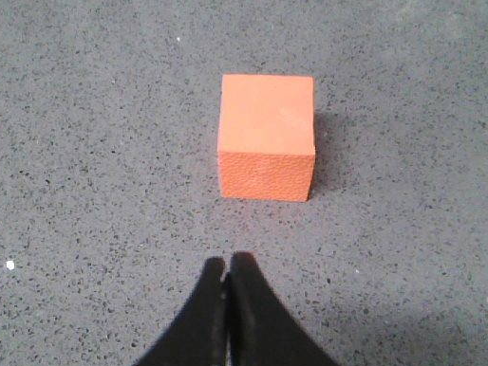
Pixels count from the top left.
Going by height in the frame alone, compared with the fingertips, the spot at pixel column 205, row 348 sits lower.
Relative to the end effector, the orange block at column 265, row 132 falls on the right.
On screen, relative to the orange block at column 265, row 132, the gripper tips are lower.
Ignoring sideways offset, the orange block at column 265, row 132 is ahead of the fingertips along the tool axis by 171 millimeters.
